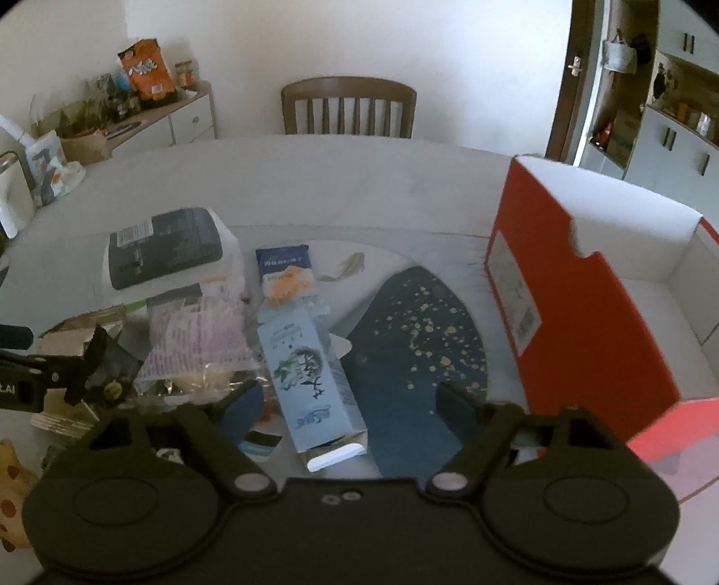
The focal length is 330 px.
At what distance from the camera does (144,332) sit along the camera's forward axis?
230mm

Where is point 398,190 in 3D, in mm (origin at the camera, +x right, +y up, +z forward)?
(56, 142, 388)

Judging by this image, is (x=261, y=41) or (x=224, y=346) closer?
(x=224, y=346)

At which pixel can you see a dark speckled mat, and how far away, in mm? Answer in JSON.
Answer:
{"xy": [417, 341], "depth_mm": 231}

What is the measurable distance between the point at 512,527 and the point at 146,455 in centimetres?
7.0

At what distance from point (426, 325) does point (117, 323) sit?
0.222 meters

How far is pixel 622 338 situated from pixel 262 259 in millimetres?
254

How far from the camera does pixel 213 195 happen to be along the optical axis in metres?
0.384

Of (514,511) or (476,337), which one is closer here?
(514,511)

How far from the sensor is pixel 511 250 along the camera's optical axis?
0.228 meters

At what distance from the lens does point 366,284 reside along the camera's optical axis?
0.889 feet

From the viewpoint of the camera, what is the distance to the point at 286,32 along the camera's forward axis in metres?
0.824

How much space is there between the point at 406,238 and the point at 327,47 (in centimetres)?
98.1

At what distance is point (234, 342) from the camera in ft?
0.566

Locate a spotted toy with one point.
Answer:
[11,499]

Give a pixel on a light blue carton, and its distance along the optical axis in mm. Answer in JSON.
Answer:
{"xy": [310, 373], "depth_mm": 161}

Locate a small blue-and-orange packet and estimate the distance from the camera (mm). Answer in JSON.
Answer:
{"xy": [285, 269], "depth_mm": 257}

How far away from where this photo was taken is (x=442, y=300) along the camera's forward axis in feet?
0.852

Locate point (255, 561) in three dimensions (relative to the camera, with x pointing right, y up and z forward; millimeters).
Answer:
(-14, -36, 36)

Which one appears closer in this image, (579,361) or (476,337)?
(579,361)

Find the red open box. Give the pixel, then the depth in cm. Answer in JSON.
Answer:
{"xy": [584, 288], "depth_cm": 14.0}

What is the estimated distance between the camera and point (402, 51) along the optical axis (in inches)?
34.13
